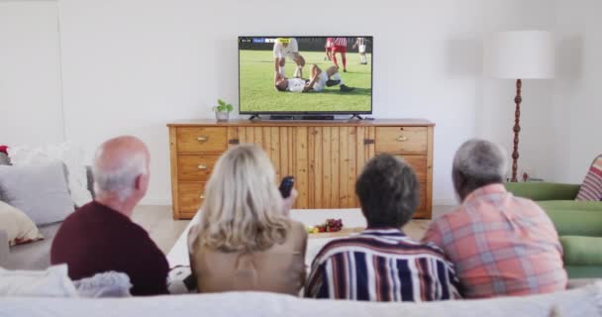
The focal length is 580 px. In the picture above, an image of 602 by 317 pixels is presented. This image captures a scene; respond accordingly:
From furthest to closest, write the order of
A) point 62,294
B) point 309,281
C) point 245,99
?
point 245,99
point 309,281
point 62,294

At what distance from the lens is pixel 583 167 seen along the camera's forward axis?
4875mm

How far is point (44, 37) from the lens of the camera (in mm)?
5543

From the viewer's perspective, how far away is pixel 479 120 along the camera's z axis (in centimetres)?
553

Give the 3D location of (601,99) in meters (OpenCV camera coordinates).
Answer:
(2.35, -0.46, 4.57)

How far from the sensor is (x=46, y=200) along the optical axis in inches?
132

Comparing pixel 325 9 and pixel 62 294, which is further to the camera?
pixel 325 9

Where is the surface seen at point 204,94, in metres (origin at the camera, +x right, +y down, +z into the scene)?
(-0.91, -0.60, 5.54)

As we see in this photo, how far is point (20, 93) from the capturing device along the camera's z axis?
5.61 meters

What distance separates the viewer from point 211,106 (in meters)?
5.55

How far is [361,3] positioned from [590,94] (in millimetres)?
2114

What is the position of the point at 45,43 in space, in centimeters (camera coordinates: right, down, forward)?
(-243, -110, 555)

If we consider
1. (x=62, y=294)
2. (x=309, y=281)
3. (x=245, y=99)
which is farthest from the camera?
(x=245, y=99)

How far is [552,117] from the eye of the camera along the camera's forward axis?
5.48 meters

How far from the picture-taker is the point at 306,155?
5.07 meters

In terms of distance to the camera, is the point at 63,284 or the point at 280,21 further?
the point at 280,21

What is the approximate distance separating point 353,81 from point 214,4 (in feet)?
4.89

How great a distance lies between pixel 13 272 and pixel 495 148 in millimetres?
1552

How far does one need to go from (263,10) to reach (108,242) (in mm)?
4066

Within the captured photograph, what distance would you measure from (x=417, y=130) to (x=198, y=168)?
1912 millimetres

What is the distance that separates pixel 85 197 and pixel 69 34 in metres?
2.45

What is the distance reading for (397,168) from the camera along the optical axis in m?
1.74

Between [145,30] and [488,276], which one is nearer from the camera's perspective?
[488,276]
